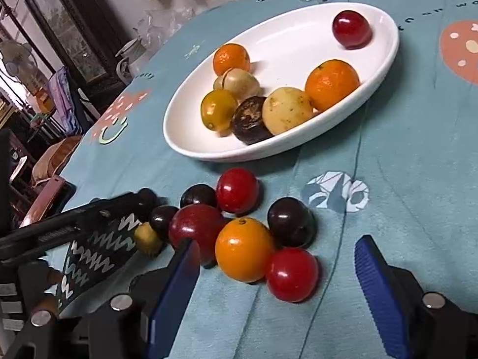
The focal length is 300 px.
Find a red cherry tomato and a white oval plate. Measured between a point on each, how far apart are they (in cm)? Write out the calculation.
Red cherry tomato: pixel (292, 268), depth ≈ 15.1 cm
White oval plate: pixel (290, 43), depth ≈ 35.7 cm
Difference across the image ≈ 20.5 cm
Depth difference = 35.7 - 15.1 = 20.6 cm
Straight-line distance = √(difference across the image² + depth difference²) = √(20.5² + 20.6²) = 29.1 cm
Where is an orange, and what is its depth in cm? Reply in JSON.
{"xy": [243, 246], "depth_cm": 16.4}
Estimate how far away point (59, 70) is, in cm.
152.0
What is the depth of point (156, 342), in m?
0.065
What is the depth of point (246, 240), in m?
0.165
